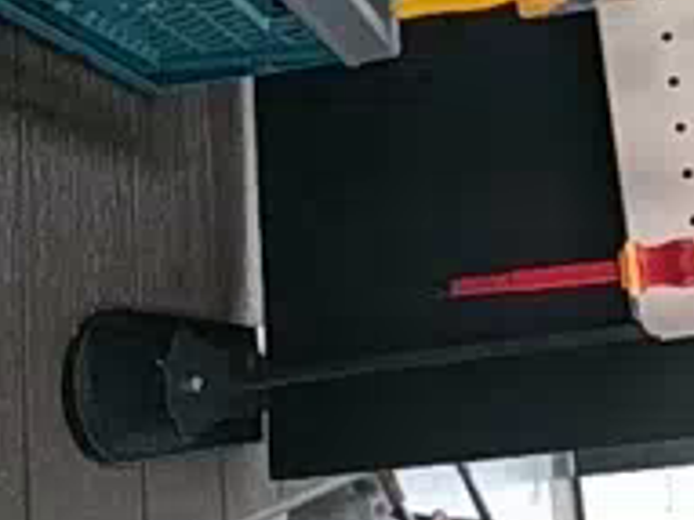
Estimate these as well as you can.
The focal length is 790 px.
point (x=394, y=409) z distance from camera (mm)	530
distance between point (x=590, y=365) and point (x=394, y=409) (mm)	134
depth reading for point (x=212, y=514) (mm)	504
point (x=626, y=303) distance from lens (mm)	482
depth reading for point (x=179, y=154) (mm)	531
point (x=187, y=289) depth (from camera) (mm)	516
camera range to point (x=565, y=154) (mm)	514
